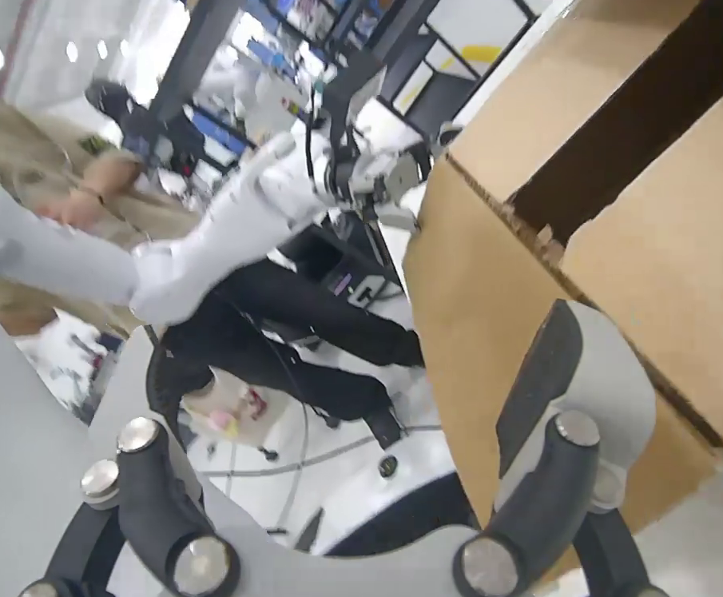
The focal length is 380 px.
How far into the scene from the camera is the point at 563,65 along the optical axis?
0.253 m

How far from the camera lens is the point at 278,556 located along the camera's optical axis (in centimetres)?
6.4

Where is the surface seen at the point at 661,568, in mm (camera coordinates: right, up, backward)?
(180, -164, -223)

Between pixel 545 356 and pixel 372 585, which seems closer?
pixel 372 585

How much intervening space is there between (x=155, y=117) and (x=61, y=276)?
1.358 feet

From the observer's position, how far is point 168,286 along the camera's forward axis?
0.613 meters

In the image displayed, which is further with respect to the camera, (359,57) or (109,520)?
(359,57)

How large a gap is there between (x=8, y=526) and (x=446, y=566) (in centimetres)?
43.7

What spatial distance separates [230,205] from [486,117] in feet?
1.228

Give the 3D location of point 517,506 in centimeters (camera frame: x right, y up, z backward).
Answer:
(2.5, -3.4, -6.3)

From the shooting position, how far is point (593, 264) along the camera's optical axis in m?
0.166

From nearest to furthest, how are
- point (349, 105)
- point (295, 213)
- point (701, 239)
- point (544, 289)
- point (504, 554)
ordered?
point (504, 554), point (701, 239), point (544, 289), point (349, 105), point (295, 213)

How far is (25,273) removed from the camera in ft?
1.679

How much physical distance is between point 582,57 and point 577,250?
16.1 centimetres

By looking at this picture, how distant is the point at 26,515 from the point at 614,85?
553 millimetres

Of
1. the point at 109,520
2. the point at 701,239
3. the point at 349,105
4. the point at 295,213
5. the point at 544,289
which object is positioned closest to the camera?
the point at 109,520

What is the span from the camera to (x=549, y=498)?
0.204ft

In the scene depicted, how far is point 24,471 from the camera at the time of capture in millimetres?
339

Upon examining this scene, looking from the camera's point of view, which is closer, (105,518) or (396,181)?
(105,518)

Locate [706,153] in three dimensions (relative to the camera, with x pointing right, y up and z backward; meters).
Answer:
(0.135, 0.056, -0.142)

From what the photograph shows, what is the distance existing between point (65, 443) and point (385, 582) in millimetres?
437

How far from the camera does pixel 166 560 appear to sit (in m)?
0.063

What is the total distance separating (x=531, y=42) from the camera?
614 mm
